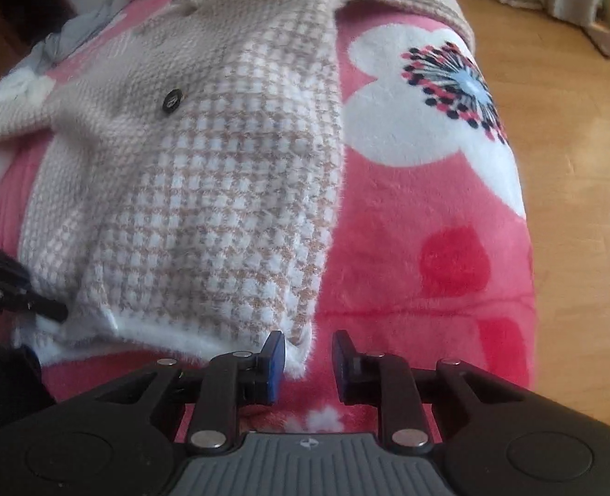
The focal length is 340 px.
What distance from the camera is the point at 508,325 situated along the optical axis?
0.18 metres

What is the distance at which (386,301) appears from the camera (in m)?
0.19

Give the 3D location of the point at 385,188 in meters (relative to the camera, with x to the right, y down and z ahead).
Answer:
(0.053, -0.040, 0.223)

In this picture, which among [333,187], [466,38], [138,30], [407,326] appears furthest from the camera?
[138,30]

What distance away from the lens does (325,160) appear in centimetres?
22.6

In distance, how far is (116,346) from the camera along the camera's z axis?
0.22 metres

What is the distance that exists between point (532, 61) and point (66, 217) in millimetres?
1359

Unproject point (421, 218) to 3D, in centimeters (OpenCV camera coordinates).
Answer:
(7.4, -1.9, 21.1)

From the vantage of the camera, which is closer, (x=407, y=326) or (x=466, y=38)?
(x=407, y=326)

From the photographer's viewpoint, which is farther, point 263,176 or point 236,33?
point 236,33

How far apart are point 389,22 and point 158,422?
1.303 feet

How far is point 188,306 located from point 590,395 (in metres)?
0.76

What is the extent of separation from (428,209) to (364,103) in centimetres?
10.6

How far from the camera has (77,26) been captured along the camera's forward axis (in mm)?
651

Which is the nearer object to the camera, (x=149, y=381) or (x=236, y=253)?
(x=149, y=381)

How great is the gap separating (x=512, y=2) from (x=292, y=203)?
169.3cm

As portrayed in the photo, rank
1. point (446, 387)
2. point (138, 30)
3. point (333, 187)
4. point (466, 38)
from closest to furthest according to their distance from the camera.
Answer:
point (446, 387)
point (333, 187)
point (466, 38)
point (138, 30)

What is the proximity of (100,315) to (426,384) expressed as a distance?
0.22 metres

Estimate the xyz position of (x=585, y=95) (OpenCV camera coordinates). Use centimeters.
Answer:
(93.4, -52.4, 78.5)

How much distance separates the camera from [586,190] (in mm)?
663

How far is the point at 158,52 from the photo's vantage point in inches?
15.71

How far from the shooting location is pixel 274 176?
22.2 centimetres

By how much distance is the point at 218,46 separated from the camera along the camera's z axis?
0.35m
